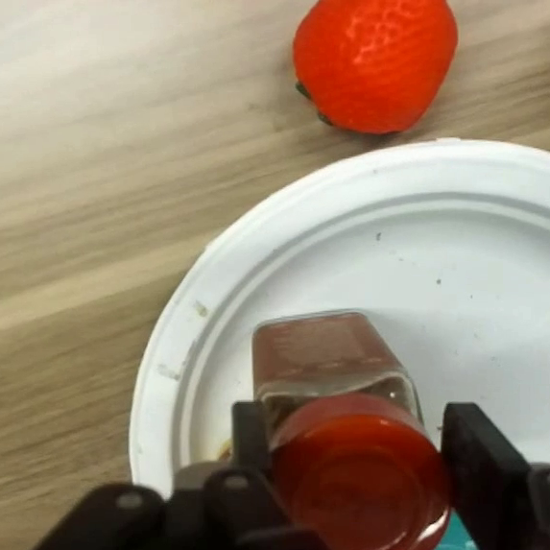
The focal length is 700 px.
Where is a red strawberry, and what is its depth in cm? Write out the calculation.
Location: (374, 63)
Edges: (294, 67), (449, 67)
Apparent size = 449 - 294 = 155 px
Real size ≈ 4.4 cm
Depth = focal length · real size / apparent size = 700 · 4.4 / 155 = 19.9 cm
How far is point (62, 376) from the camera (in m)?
0.27
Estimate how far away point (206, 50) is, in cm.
23.2
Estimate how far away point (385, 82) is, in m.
0.19
